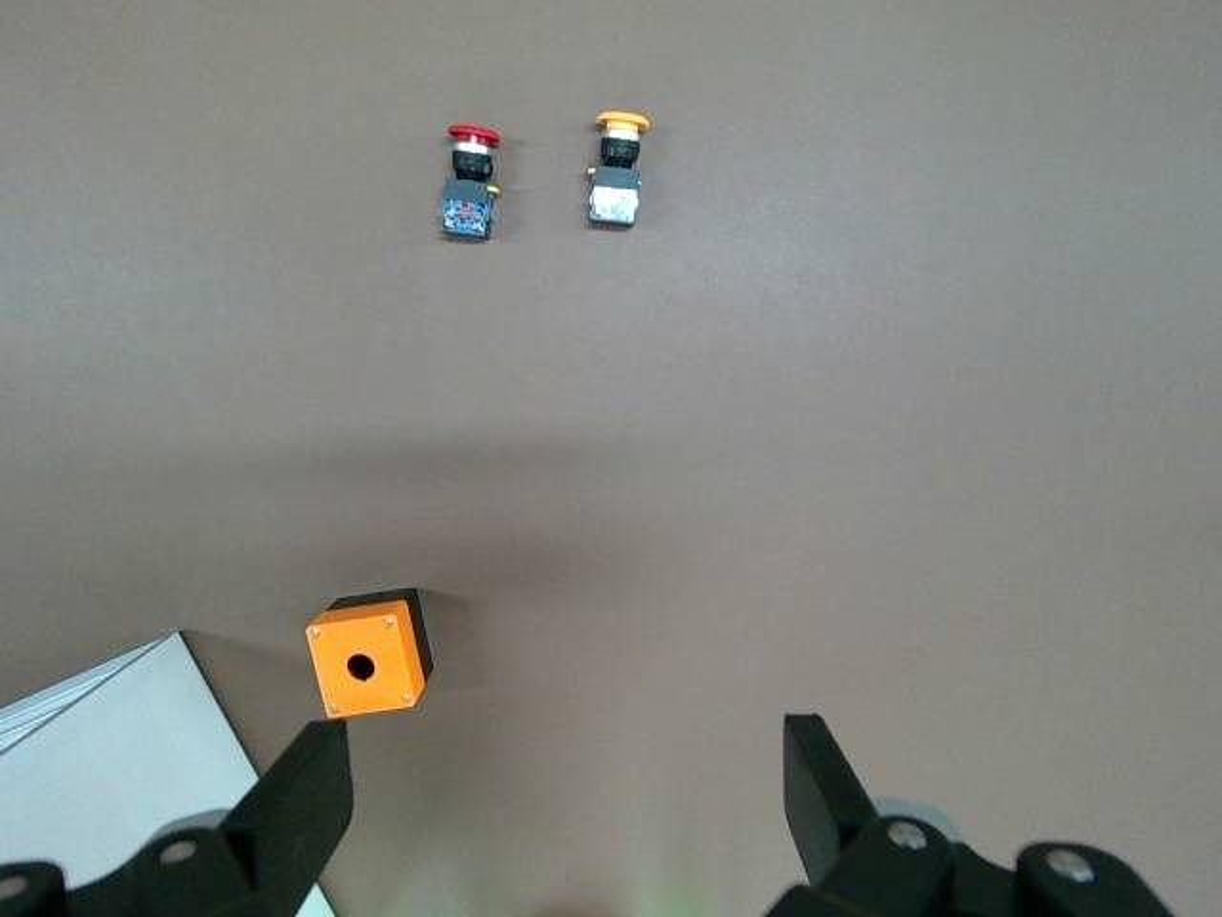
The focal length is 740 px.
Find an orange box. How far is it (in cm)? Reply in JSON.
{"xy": [369, 654], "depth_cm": 57.1}
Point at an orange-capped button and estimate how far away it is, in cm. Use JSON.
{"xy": [613, 170], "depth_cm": 54.0}
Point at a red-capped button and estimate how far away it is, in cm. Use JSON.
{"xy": [468, 182], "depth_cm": 54.5}
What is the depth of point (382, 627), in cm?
56.8
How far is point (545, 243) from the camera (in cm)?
57.7
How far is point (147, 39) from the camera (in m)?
0.550
